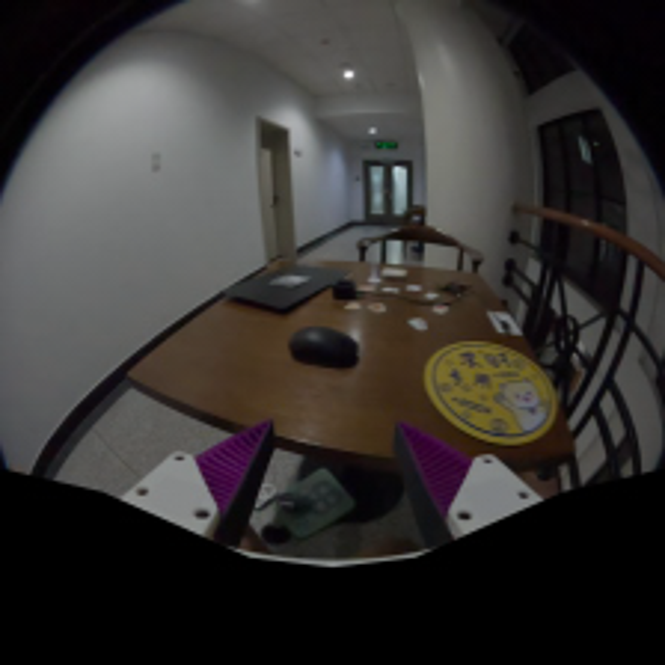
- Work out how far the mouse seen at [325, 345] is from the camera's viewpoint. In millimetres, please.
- That's 322 mm.
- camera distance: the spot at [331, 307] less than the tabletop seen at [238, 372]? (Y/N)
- N.
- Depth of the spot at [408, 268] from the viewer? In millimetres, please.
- Roughly 686 mm.
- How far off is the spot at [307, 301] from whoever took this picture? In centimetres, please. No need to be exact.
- Its depth is about 51 cm.
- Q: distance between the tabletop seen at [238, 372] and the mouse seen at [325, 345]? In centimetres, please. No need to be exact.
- I'd say 12 cm.
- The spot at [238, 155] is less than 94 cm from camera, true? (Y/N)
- N.
